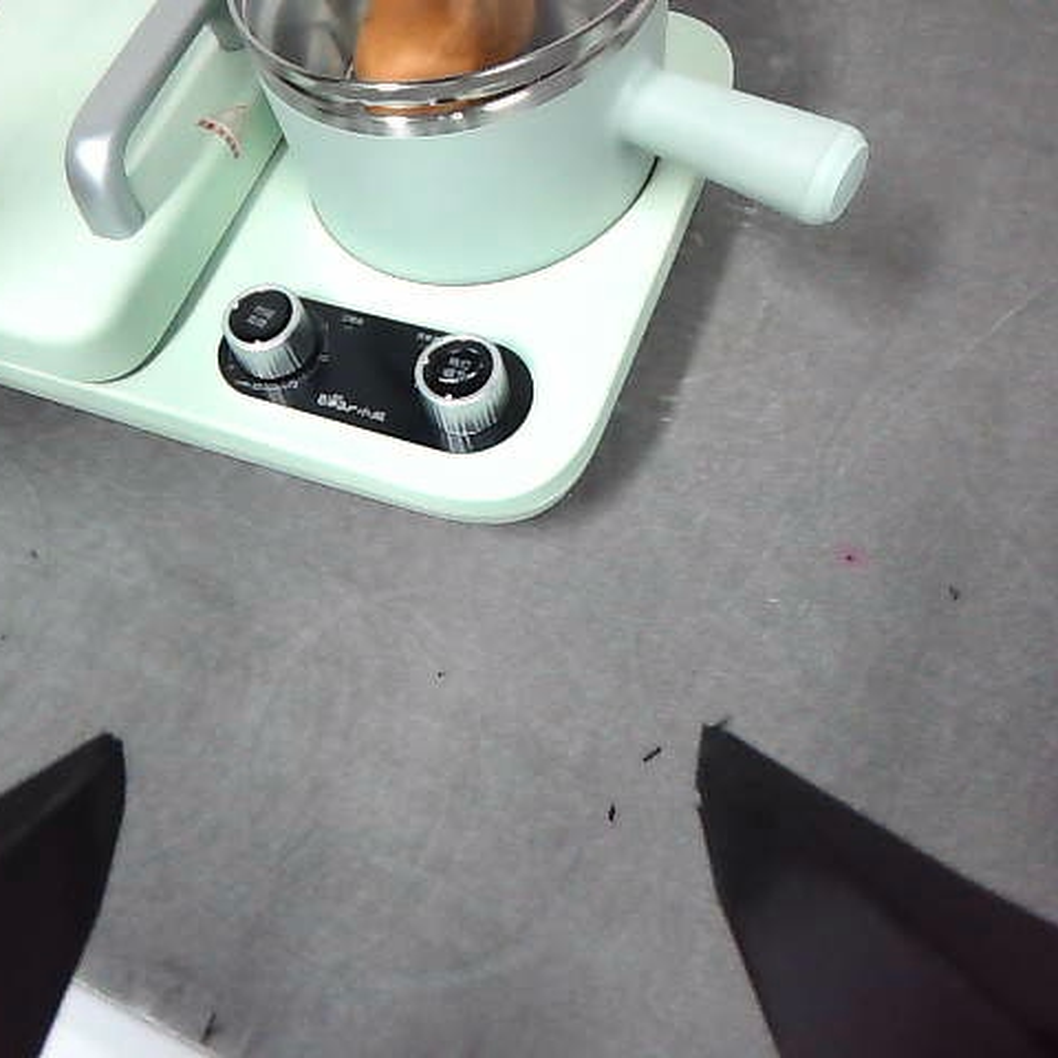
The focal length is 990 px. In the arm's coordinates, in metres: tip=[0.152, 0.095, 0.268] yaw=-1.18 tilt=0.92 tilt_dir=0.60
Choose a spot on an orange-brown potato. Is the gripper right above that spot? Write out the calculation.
Orange-brown potato: pixel (426, 34)
Spot straight below the gripper: (602, 975)
Error right in the picture: about -0.022 m
Error up in the picture: about 0.293 m
Picture right, in the arm's axes = (cos(yaw), sin(yaw)) = (cos(-1.18), sin(-1.18)) = (0.381, -0.925)
Picture up, in the arm's axes = (-sin(yaw), cos(yaw)) = (0.925, 0.381)
Move = error right * picture right + error up * picture up = -0.022 * (0.381, -0.925) + 0.293 * (0.925, 0.381) = (0.263, 0.132) m
Goal = tip + move = (0.152, 0.095) + (0.263, 0.132) = (0.415, 0.227) m
Length of the move = sqrt(0.263^2 + 0.132^2) = 0.294 m
Lined up (within 0.02 m)? 0.294 >= 0.02, so no
